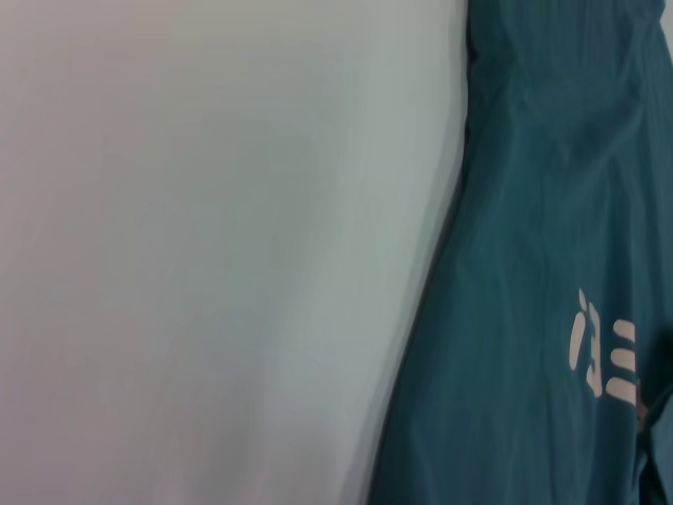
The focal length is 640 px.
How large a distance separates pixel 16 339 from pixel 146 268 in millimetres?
32

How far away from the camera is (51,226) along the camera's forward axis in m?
0.12

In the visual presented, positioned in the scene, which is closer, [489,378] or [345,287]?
[345,287]

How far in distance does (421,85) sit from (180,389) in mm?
163

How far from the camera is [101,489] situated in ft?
0.41

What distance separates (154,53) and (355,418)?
0.12m

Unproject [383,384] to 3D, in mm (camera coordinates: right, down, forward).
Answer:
(18, 42, 211)

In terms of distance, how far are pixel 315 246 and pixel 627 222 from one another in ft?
1.18

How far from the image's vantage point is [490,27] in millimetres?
296

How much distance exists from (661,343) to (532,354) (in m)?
0.29

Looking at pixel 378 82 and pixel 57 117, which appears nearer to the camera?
pixel 57 117

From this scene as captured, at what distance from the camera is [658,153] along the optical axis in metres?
0.61

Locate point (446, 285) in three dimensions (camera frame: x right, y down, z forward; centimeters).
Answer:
(4.4, 1.1, 24.4)

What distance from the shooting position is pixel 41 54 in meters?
0.12

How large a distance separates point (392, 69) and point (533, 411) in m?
0.17

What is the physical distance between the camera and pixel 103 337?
0.13m

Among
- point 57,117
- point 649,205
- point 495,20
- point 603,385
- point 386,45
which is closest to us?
point 57,117

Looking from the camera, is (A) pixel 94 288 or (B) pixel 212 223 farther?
(B) pixel 212 223

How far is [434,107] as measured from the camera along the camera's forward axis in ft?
0.86

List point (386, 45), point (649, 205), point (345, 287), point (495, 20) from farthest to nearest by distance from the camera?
point (649, 205), point (495, 20), point (386, 45), point (345, 287)

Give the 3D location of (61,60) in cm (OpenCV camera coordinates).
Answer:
(-5.3, -3.9, 12.8)

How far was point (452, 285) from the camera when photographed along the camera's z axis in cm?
24.5

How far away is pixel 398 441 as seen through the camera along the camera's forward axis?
213 millimetres
